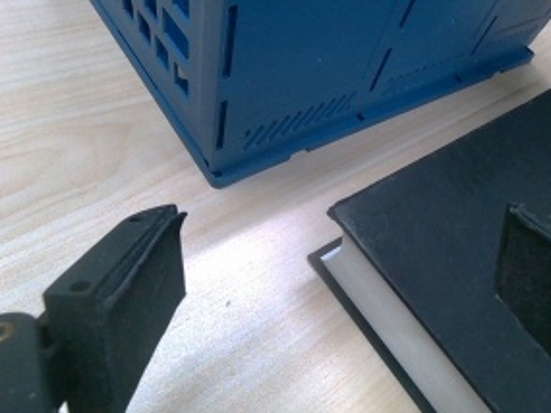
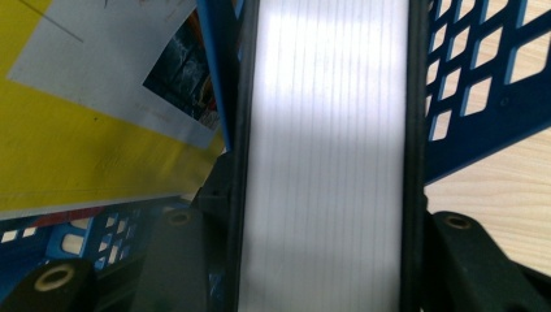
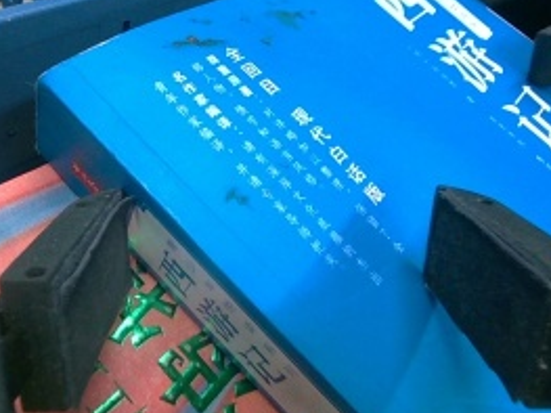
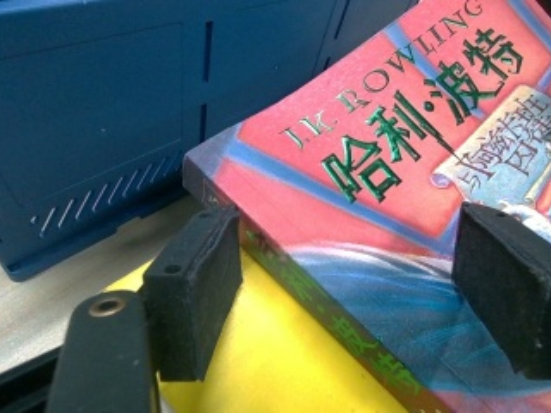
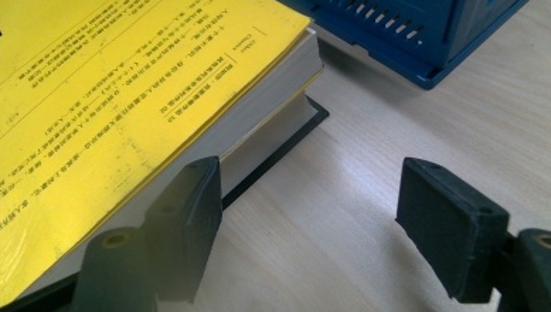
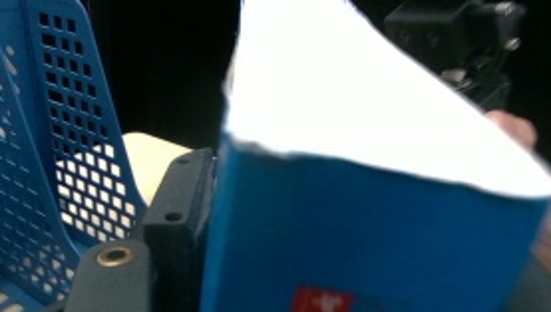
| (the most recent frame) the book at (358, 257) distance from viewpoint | 2.3 in. |
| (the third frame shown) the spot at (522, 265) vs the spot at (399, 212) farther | The spot at (399, 212). |
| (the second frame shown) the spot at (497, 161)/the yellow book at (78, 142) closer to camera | The yellow book at (78, 142). |
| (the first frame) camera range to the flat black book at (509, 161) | 6.7 in. |
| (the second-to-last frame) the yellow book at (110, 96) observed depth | 4.8 in. |
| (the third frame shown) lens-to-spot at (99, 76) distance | 3.9 in. |
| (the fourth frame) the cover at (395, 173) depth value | 4.3 in. |
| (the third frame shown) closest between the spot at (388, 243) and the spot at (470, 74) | The spot at (388, 243). |
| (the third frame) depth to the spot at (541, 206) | 5.5 in. |
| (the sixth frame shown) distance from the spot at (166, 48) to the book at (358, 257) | 59.7 in. |
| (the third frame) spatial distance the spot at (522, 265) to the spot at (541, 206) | 3.3 in. |
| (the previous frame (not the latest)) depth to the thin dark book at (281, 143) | 6.0 in. |
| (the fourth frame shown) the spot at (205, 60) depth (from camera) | 5.6 in. |
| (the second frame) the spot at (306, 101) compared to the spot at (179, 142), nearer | The spot at (306, 101). |
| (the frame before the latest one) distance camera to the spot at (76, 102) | 4.9 in. |
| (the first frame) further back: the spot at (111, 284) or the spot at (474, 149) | The spot at (474, 149). |
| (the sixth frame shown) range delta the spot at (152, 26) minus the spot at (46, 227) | 44.6 in. |
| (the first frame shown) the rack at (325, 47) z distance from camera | 6.0 in. |
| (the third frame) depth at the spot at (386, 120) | 5.2 in. |
